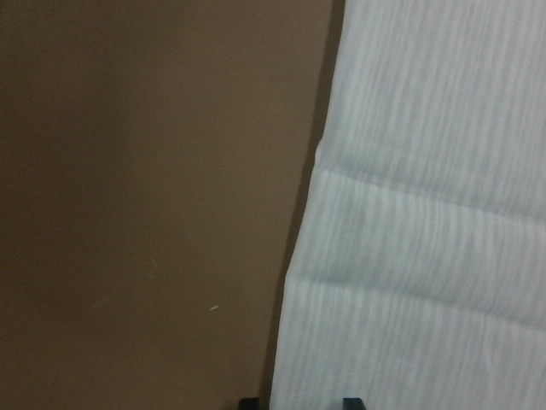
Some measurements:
Estimate the real-world distance between point <450, 225> and point <296, 377>.
A) 0.086 m B) 0.060 m
Answer: A
What is the distance between the camera and point <296, 377>?
A) 0.154 m B) 0.086 m
Answer: A
What's the spatial distance between point <339, 94> and point <206, 278>?
A) 0.060 m B) 0.090 m
Answer: B
Let me know the depth of point <90, 113>.
A) 0.292 m B) 0.153 m
Answer: B
Guess how far point <450, 225> is from the lens.
A) 0.058 m B) 0.097 m C) 0.161 m
Answer: C
Where along the depth axis is point <339, 94>, counting from the camera?
A) 0.293 m B) 0.158 m C) 0.086 m
Answer: B
